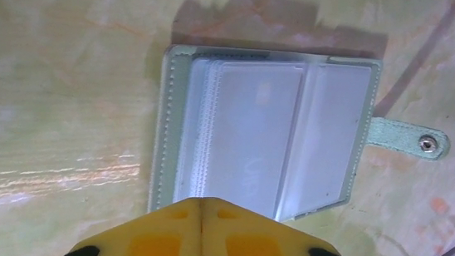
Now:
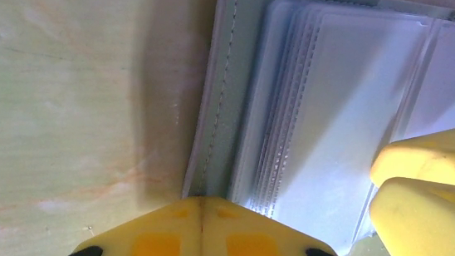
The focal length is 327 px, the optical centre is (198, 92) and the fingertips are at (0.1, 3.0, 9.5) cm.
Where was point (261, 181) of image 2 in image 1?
[196, 168]
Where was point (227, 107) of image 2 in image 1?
[172, 123]
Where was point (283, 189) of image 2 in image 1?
[211, 175]
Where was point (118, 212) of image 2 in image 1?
[105, 190]
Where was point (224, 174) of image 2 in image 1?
[172, 165]
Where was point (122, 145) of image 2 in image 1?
[107, 146]
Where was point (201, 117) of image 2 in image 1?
[155, 128]
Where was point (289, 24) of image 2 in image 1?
[204, 72]
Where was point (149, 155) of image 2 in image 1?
[124, 152]
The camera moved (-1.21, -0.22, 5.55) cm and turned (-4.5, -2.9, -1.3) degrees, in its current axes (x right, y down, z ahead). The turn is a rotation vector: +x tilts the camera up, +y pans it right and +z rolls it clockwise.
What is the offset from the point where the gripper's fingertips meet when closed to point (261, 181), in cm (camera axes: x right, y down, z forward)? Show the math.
In image 1: (196, 168)
Lens distortion: small
Without the rotation = (196, 168) rotated by (4.5, 2.9, 1.3) degrees = (211, 142)
Disparity in x = 211 - 261 = -50 px
Pixels from centre = 211 - 198 = 13 px
Depth = (focal length · move right - pixels from centre · move ahead) / disparity = (327 · (-1.21) - 13 · 5.55) / (-50) = (-395.67 - 72.15) / (-50) = -467.82 / (-50) = 9.4 cm
Right of the camera = (x - centre x) · depth / focal length = (261 - 198) · 9.4 / 327 = 1.8 cm
Down from the camera = (y - centre y) · depth / focal length = (181 - 92) · 9.4 / 327 = 2.6 cm
From the fingertips = (right, down, depth) - fingertips = (1.8, 2.6, 9.4) - (0.1, 3.0, 9.5) = (1.7, -0.4, -0.1) cm
Between the fingers? yes
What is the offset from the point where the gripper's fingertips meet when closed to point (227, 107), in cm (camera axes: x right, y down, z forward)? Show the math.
In image 1: (172, 123)
Lens distortion: small
Without the rotation = (172, 123) rotated by (4.5, 2.9, 1.3) degrees = (188, 97)
Disparity in x = 188 - 227 = -39 px
Pixels from centre = 188 - 198 = -10 px
Depth = (focal length · move right - pixels from centre · move ahead) / disparity = (327 · (-1.21) - (-10) · 5.55) / (-39) = (-395.67 - (-55.5)) / (-39) = -340.17 / (-39) = 8.7 cm
Right of the camera = (x - centre x) · depth / focal length = (227 - 198) · 8.7 / 327 = 0.8 cm
Down from the camera = (y - centre y) · depth / focal length = (107 - 92) · 8.7 / 327 = 0.4 cm
From the fingertips = (right, down, depth) - fingertips = (0.8, 0.4, 8.7) - (0.1, 3.0, 9.5) = (0.7, -2.6, -0.8) cm
Between the fingers? no
